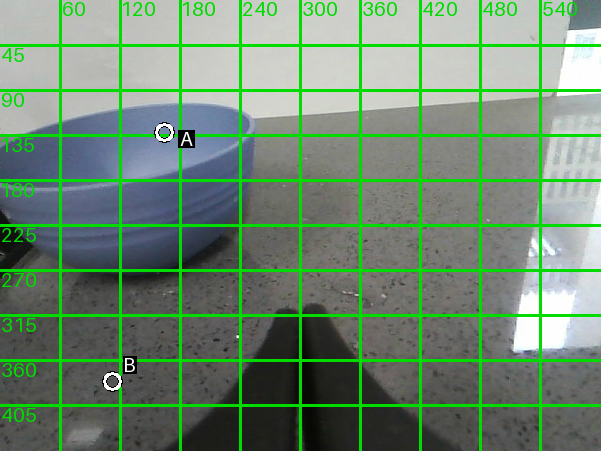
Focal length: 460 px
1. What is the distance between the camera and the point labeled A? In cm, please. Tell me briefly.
Maybe 34 centimeters.
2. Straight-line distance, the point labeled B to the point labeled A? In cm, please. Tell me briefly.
My estimate is 19 centimeters.
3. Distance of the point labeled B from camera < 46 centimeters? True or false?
True.
